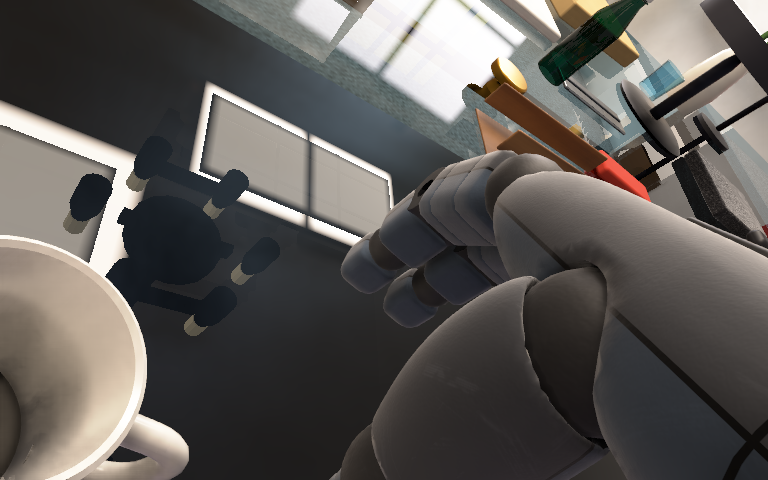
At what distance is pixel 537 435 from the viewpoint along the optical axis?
0.228 ft

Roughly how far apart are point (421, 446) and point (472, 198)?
61 mm

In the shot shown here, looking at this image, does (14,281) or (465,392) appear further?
(14,281)

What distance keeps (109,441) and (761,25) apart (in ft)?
13.524

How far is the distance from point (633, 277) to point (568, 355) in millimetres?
12

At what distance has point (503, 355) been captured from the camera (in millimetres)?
71

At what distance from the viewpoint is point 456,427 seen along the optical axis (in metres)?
0.074

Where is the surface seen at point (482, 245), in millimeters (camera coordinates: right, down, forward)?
(25, 1, 139)

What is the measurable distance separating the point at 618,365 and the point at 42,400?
0.221 m

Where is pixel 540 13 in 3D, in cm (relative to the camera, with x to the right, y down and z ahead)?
(30.3, -43.9, 106.3)

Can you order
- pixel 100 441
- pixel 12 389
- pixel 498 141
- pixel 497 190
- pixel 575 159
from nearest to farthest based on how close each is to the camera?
pixel 497 190 < pixel 100 441 < pixel 12 389 < pixel 498 141 < pixel 575 159

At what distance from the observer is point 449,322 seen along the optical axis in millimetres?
82

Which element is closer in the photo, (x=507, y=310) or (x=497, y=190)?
(x=507, y=310)

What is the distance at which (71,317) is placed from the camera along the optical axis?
19.2cm

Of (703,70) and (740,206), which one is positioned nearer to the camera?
(740,206)

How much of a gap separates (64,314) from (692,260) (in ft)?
0.648

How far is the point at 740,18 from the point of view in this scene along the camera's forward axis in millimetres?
1090

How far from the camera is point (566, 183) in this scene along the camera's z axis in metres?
0.095

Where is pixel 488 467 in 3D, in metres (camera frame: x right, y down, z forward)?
(0.014, 0.030, 0.073)

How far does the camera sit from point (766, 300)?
5.5 centimetres

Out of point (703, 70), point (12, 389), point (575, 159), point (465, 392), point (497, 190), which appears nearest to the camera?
point (465, 392)

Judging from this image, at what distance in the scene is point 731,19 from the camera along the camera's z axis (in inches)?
43.36

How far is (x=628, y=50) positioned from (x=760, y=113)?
90.14 inches
